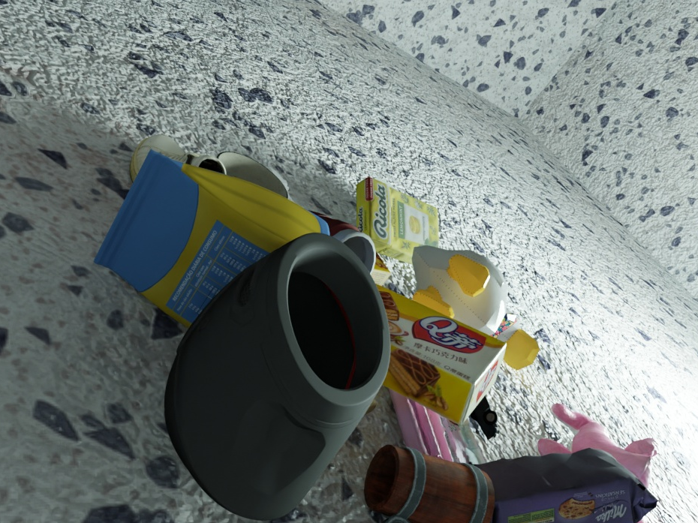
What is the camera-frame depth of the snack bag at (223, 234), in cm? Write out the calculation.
Edges: (150, 151), (309, 233)
Actual size parallel to the image plane ~ 19.0 cm
Apparent size = sqrt((309 - 150)**2 + (233 - 151)**2) = 179 px
Focal length ~ 690 px
Depth = focal length * actual size / apparent size = 690 * 19.0 / 179 = 73.2 cm
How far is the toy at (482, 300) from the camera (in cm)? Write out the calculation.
Edges: (412, 257), (538, 346)
Actual size parallel to the image plane ~ 24.4 cm
Apparent size = sqrt((538 - 412)**2 + (346 - 257)**2) = 154 px
Depth = focal length * actual size / apparent size = 690 * 24.4 / 154 = 109.3 cm
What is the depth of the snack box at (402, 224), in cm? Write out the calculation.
Edges: (356, 205), (438, 245)
Actual size parallel to the image plane ~ 16.1 cm
Apparent size = sqrt((438 - 356)**2 + (245 - 205)**2) = 91 px
Depth = focal length * actual size / apparent size = 690 * 16.1 / 91 = 122.1 cm
